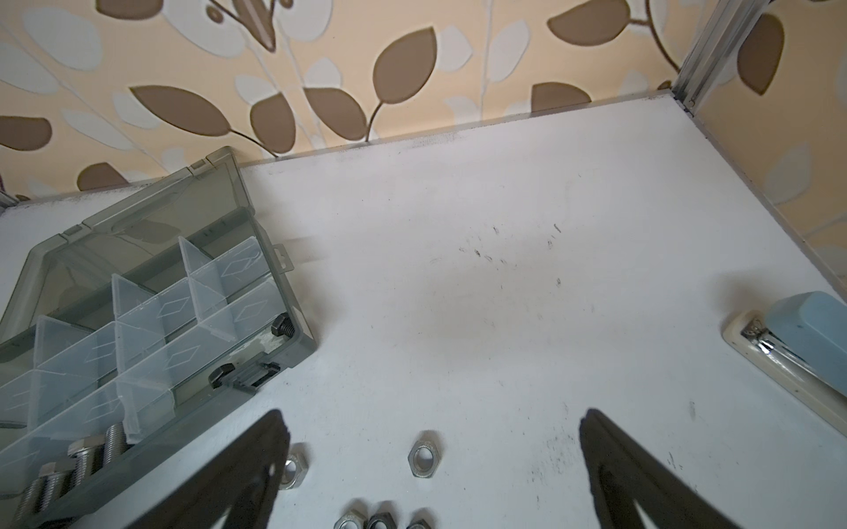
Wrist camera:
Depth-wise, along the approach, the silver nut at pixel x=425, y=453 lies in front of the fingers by 9.7 cm.
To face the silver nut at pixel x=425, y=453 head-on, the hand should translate 0.5 cm left and 16.7 cm down.
